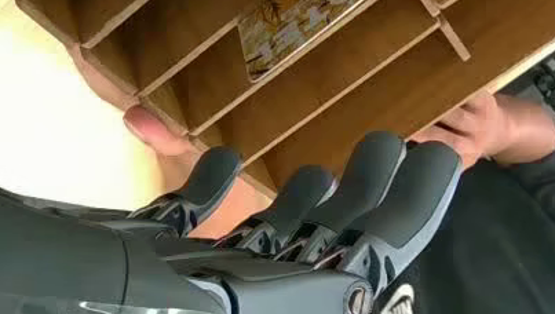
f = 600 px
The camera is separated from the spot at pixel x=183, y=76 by 0.237 m.
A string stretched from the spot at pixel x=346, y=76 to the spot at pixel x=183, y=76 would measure 0.064 m.
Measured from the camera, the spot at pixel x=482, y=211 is 0.711 m away.
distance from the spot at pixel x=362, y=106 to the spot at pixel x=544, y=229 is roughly 0.533 m
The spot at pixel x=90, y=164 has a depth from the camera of 0.411 m.
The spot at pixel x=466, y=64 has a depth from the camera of 0.238 m.
